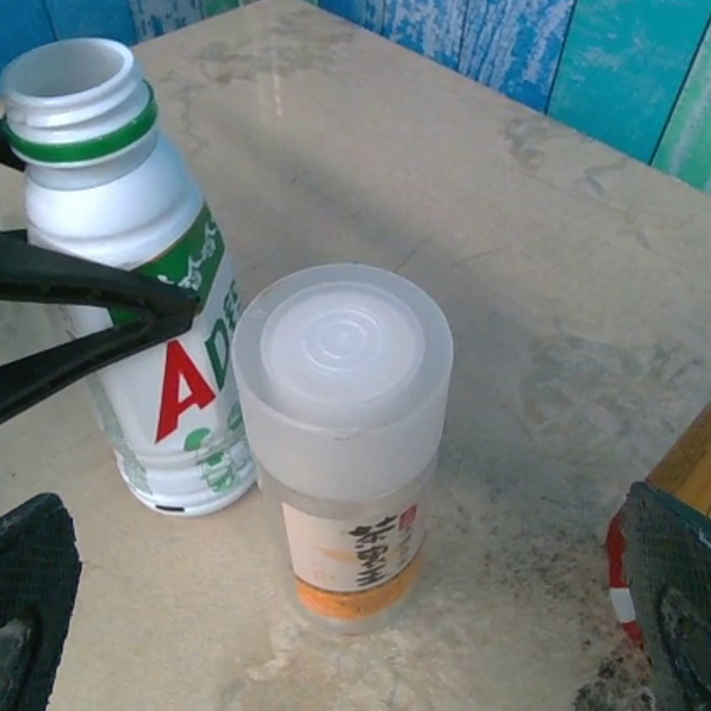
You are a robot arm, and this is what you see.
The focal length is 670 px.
<question>If a pan meant to centre the white bottle at [112, 197] went the right way but far too far, which edge of the view would the white bottle at [112, 197] drift toward, left or right?
a. right
b. left</question>
<answer>a.</answer>
<question>Which half of a mirrored copy of this photo contains the white bottle at [112, 197], left or right?
a. right
b. left</question>
<answer>a.</answer>
